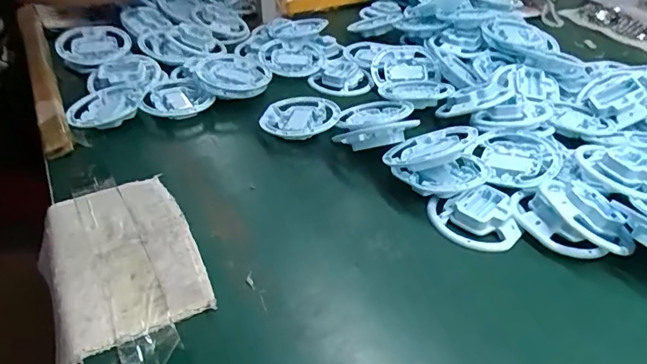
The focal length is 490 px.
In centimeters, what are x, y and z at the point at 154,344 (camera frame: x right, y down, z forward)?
(-13.4, 12.8, 38.9)

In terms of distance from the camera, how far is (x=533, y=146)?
607mm

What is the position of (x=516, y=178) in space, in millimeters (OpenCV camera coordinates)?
(222, -5, 564)

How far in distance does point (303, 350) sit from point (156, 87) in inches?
20.11

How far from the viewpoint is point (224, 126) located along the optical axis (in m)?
0.701

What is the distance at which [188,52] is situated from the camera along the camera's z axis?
0.897m

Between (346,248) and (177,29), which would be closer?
(346,248)

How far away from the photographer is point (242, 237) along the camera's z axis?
489mm

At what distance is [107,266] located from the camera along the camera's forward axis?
444 millimetres

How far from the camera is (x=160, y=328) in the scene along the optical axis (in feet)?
1.309

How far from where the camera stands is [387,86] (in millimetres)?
766

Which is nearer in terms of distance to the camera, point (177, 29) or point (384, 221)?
point (384, 221)

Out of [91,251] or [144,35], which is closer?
[91,251]

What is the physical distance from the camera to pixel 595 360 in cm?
38.4

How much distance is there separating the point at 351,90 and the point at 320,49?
141mm

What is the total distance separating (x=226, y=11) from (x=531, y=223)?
0.851 m

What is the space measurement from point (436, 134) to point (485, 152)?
67 mm

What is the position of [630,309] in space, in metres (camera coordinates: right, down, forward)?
(0.271, 0.112, 0.433)

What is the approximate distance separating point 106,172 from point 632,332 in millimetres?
564

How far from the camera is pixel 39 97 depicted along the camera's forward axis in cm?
69.6

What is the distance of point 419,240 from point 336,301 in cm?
11.2

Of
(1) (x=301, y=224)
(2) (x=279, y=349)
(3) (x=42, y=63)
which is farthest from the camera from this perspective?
(3) (x=42, y=63)

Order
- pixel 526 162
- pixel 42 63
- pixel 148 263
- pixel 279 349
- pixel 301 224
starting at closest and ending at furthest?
pixel 279 349 < pixel 148 263 < pixel 301 224 < pixel 526 162 < pixel 42 63
